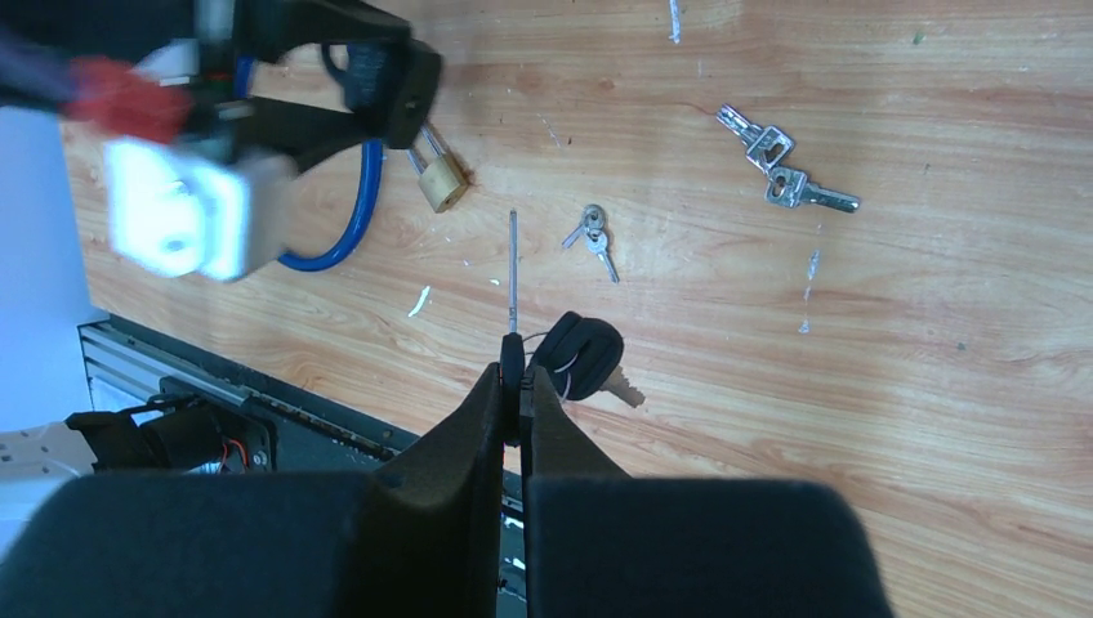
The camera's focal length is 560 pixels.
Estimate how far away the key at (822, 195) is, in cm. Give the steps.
Real size ~ 4.1 cm
Opposite edges: (769, 183), (858, 203)
Size in the image = sqrt((858 - 769)**2 + (203 - 183)**2) = 91 px
Depth = focal length * real size / size in the image = 560 * 4.1 / 91 = 25.2 cm
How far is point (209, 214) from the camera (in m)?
0.17
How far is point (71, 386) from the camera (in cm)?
73.8
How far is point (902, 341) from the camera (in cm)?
25.8
